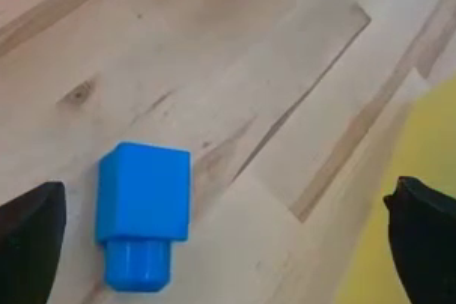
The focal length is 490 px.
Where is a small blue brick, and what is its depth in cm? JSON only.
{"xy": [143, 170], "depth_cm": 20.2}
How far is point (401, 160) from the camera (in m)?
0.293
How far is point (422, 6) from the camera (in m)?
0.367
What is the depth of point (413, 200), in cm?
9.4
